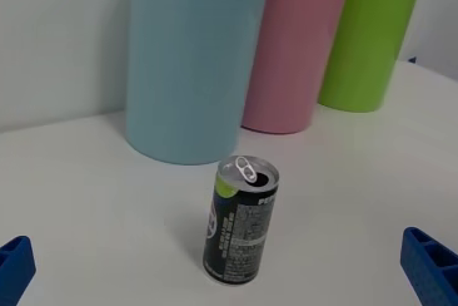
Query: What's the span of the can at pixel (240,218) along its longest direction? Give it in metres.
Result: close to 0.113 metres
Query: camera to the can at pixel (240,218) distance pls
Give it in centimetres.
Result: It's 40.0 centimetres away.
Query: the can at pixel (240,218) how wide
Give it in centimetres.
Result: It's about 5.2 centimetres across.
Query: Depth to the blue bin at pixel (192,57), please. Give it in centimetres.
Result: About 54.0 centimetres from the camera.
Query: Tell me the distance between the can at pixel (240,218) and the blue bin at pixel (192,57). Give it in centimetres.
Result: Roughly 20.8 centimetres in a straight line.
